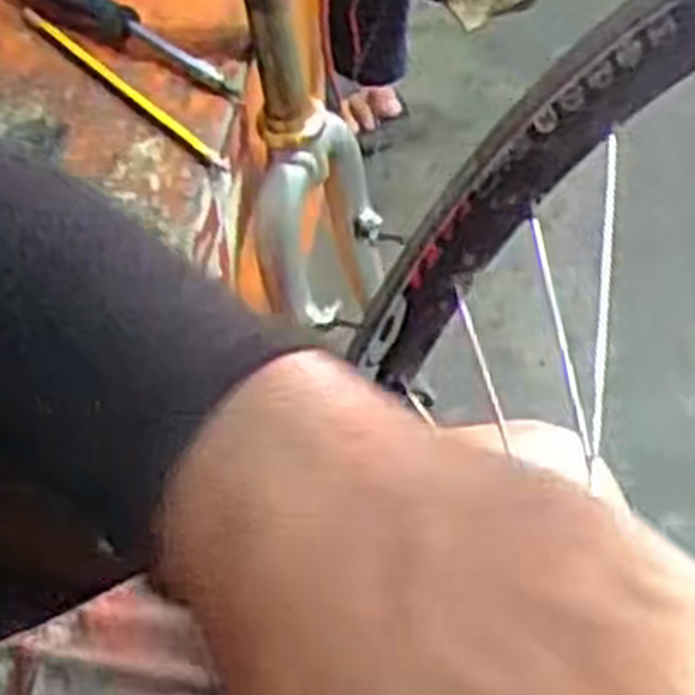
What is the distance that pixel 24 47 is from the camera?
2.527ft

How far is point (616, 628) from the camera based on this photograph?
0.213 metres

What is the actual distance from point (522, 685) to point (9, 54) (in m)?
0.649

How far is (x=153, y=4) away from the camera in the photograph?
79.0 centimetres

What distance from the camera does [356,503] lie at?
24.8 centimetres

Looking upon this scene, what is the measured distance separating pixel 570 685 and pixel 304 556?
2.32 inches

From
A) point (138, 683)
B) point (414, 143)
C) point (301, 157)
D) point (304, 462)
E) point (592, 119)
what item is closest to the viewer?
point (304, 462)

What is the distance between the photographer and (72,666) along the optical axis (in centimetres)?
53.7

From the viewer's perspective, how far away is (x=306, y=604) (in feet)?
0.775

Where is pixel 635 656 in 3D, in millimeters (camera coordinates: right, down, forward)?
(48, 51, 210)

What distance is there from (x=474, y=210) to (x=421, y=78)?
3.318 feet

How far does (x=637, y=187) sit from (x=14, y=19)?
2.115 feet

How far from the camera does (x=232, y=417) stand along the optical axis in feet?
0.878

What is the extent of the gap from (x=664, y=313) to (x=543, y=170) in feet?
2.998

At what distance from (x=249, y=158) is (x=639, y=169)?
1.625ft

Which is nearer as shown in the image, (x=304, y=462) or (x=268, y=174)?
(x=304, y=462)

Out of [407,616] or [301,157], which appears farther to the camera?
[301,157]

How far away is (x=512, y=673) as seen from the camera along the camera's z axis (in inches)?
8.32

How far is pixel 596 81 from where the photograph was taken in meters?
0.371

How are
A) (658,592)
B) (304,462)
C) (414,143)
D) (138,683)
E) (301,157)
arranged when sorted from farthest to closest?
(414,143) → (301,157) → (138,683) → (304,462) → (658,592)

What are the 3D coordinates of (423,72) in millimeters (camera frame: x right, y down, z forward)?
(84, -306, 1403)

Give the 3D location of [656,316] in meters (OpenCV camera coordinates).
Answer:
(0.316, -0.032, 1.284)

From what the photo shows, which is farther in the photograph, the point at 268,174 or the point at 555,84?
the point at 268,174
